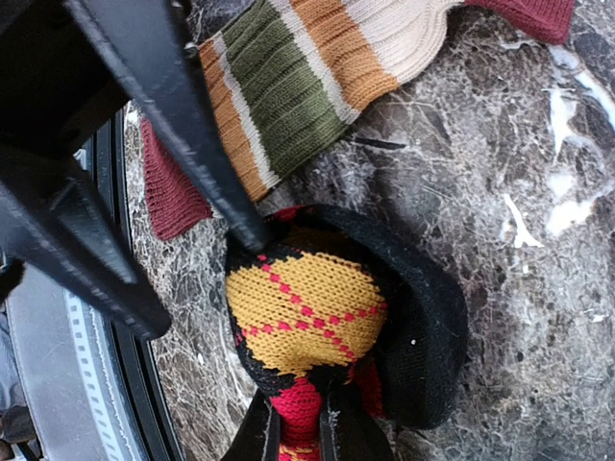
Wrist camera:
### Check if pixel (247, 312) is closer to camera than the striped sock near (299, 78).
yes

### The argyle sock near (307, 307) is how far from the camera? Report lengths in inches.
2.9 in

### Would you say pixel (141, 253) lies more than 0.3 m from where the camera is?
no

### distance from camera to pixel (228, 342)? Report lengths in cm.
13.3 cm

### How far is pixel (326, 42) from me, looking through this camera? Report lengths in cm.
10.3 cm

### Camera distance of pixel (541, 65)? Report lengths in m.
0.072 m

